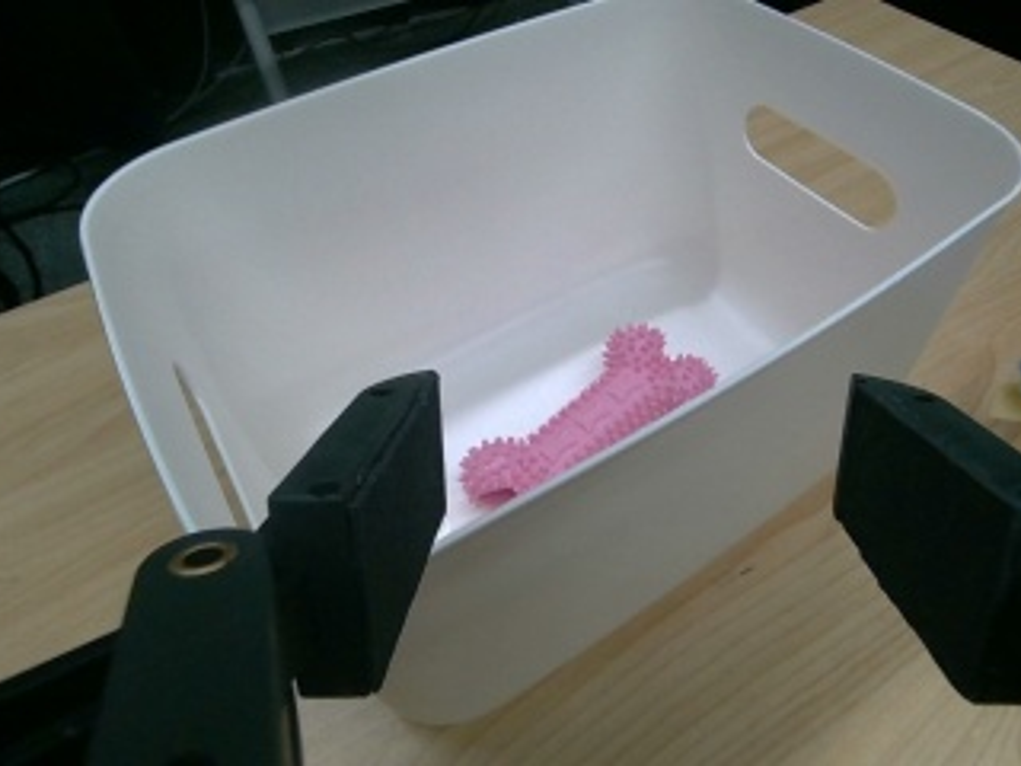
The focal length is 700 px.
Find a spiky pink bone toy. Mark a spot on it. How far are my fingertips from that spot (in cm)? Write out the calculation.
Where the fingertips would meet: at (633, 429), depth ~ 11.4 cm
Spiky pink bone toy: at (646, 384), depth ~ 30.1 cm
Ahead = object depth - fingertip depth = 30.1 - 11.4 = 18.7 cm
Right of the fingertips ~ 2.1 cm
Down from the fingertips ~ -0.7 cm
Distance = sqrt(ahead**2 + right**2 + down**2) = sqrt(18.7**2 + 2.1**2 + (-0.7)**2) = 18.8 cm
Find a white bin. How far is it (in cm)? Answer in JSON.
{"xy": [512, 199], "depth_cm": 32.1}
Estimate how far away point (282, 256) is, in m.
0.272
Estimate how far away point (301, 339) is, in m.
0.298
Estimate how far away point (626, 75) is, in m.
0.312
